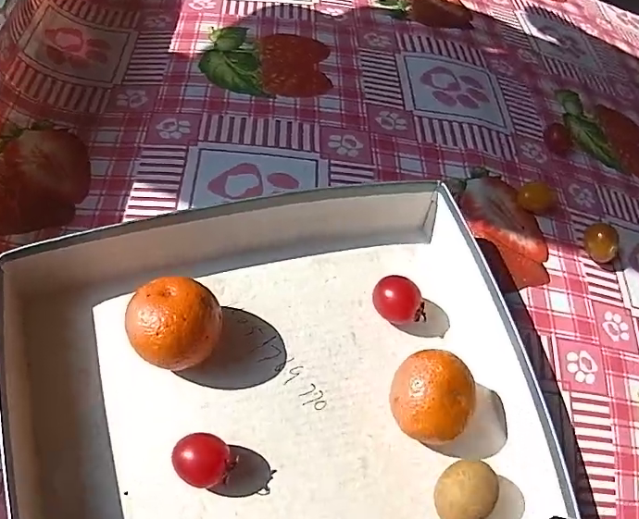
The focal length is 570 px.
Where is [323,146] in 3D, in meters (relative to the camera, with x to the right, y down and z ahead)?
(0.005, -0.066, 0.331)

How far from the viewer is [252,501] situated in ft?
0.681

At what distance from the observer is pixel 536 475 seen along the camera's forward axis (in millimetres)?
226

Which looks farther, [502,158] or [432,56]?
[432,56]

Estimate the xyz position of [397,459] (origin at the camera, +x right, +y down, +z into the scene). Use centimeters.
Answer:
(3.5, 8.1, 22.8)

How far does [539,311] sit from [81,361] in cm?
23.0

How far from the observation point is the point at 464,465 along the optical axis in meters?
0.210

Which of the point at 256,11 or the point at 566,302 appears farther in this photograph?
the point at 256,11

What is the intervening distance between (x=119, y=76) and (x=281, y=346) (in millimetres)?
220

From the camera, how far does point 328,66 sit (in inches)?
14.96

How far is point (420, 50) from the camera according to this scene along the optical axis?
406 millimetres

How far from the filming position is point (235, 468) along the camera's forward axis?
21.4cm

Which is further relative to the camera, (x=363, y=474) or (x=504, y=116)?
(x=504, y=116)

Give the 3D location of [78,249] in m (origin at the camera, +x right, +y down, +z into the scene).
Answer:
(-0.103, -0.007, 0.233)

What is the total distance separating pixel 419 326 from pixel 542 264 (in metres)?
0.096

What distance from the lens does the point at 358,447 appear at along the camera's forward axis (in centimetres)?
22.8

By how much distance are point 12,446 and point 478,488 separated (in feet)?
0.586

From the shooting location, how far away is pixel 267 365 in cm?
24.1

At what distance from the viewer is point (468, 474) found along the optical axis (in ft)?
0.678

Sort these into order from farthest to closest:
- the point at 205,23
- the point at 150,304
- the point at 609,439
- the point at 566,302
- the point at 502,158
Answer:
the point at 205,23 → the point at 502,158 → the point at 566,302 → the point at 609,439 → the point at 150,304

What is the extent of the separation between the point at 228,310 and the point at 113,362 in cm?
5.6

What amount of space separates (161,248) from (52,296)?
5.6 cm

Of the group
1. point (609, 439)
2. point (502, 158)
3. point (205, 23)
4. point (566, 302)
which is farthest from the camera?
point (205, 23)
